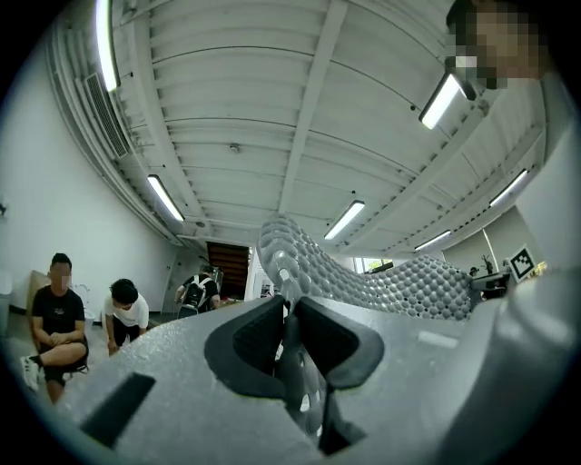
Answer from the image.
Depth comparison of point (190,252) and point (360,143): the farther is point (190,252).
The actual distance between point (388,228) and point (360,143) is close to 225 cm.
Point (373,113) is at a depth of 96 cm.
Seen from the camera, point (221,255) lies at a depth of 359 cm.
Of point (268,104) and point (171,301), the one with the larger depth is point (171,301).
